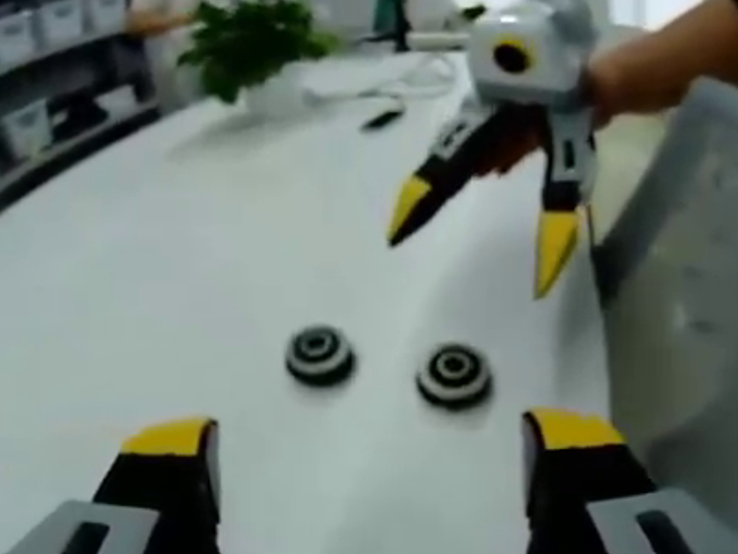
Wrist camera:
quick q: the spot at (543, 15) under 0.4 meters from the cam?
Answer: yes
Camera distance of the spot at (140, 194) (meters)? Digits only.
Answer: 0.571
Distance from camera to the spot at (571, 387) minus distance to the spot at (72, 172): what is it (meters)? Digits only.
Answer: -0.589
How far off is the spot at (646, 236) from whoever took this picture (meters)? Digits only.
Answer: 0.268
